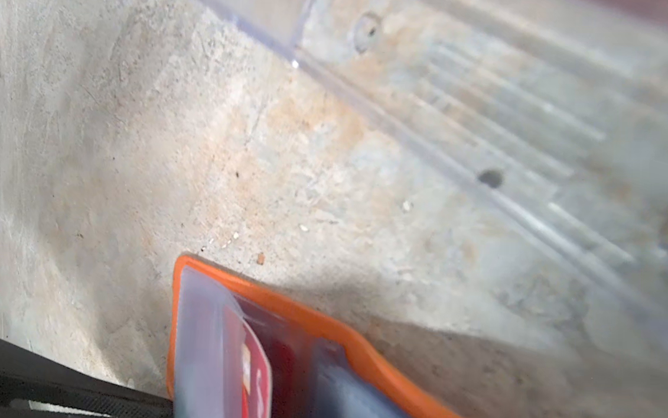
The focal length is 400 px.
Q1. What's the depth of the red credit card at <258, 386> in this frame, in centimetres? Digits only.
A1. 10.2

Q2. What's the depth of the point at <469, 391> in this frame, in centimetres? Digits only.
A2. 8.3

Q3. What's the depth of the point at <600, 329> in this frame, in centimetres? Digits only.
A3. 7.1

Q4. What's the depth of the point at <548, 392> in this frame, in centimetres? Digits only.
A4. 7.5

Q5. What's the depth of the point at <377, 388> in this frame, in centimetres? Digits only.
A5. 9.3

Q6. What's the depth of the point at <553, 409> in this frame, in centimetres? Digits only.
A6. 7.5

